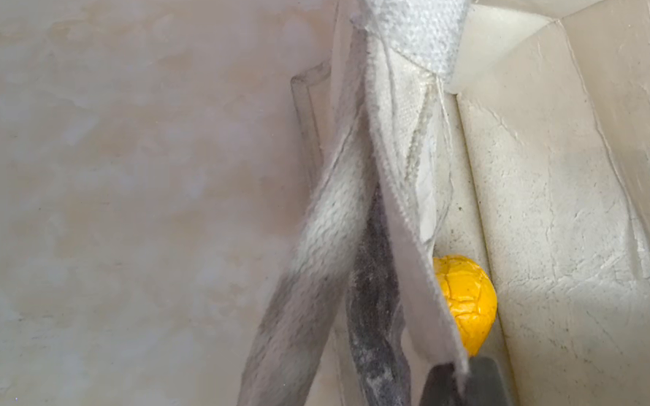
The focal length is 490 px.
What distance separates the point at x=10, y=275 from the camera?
35.6 cm
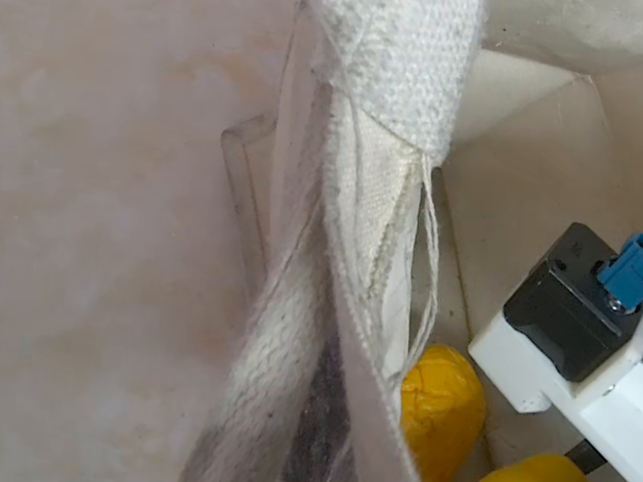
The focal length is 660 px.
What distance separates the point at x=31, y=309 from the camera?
35.9 cm
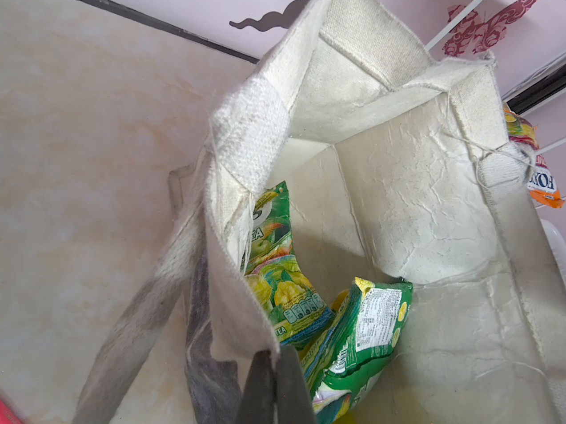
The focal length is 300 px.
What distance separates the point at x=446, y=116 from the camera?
22.5 cm
